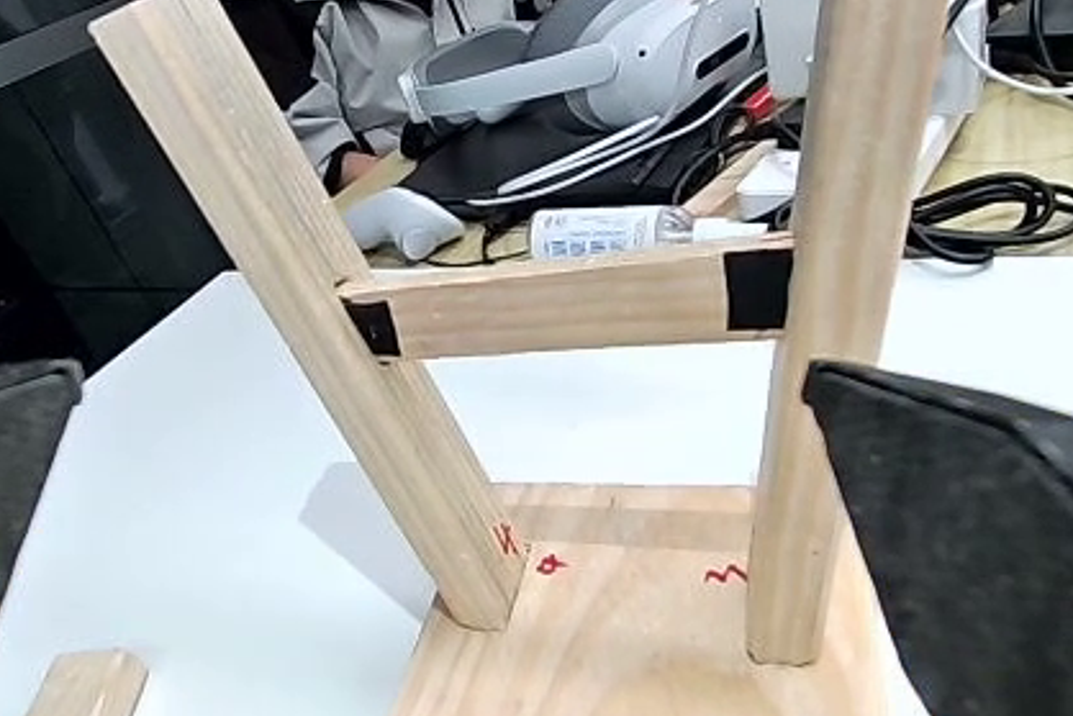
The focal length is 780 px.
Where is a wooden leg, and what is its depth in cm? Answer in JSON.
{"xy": [173, 50], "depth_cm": 20.8}
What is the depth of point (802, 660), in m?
0.213
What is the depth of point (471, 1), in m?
1.156
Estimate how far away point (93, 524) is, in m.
0.435
